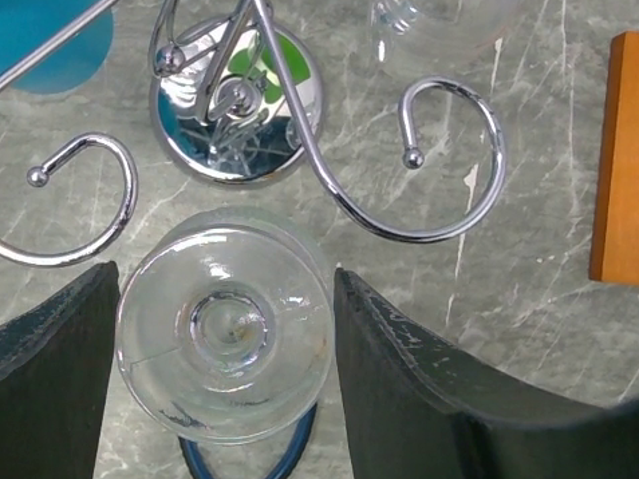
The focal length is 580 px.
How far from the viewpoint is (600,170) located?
525mm

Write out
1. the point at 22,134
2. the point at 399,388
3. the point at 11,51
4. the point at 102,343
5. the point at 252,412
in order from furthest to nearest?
1. the point at 22,134
2. the point at 11,51
3. the point at 252,412
4. the point at 102,343
5. the point at 399,388

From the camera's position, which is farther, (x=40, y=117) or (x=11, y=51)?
(x=40, y=117)

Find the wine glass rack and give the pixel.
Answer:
(216,135)

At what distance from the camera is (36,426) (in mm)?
84

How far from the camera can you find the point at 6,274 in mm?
466

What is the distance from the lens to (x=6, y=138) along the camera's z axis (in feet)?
1.518

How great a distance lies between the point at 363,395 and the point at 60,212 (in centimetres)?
43.0

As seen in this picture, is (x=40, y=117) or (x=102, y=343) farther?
(x=40, y=117)

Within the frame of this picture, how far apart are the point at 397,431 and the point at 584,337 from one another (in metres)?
0.495

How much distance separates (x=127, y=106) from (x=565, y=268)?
0.402 meters

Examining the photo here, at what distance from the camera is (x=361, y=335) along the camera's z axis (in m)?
0.112

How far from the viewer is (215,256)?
14.7 cm

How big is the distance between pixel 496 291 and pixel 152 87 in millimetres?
341

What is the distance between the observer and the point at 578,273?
1.731 ft

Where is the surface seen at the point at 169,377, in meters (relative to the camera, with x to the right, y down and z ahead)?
(-0.038, 0.035, 0.144)

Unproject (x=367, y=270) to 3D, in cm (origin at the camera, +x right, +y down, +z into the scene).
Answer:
(4.0, 2.6, 50.4)

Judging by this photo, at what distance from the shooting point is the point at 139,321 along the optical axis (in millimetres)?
143
